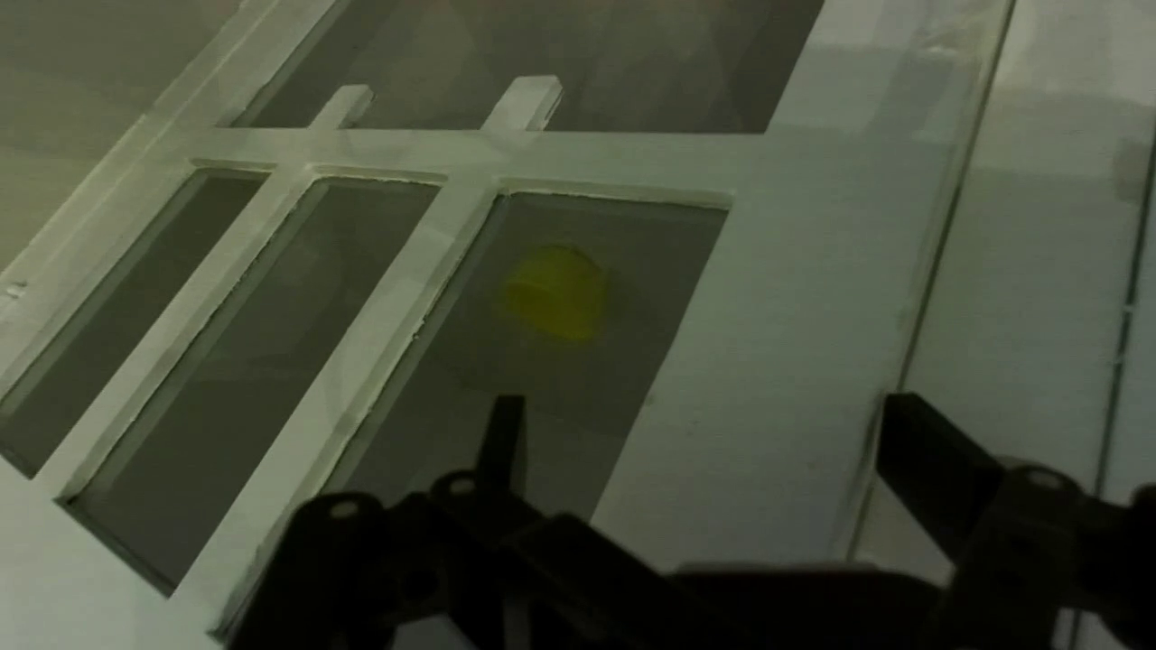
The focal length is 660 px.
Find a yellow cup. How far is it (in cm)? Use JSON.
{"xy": [559, 291], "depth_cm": 23.7}
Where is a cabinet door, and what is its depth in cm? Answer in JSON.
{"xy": [415, 266], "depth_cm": 26.1}
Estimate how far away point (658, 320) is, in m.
0.218
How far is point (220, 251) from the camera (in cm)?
33.2
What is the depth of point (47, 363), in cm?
36.0
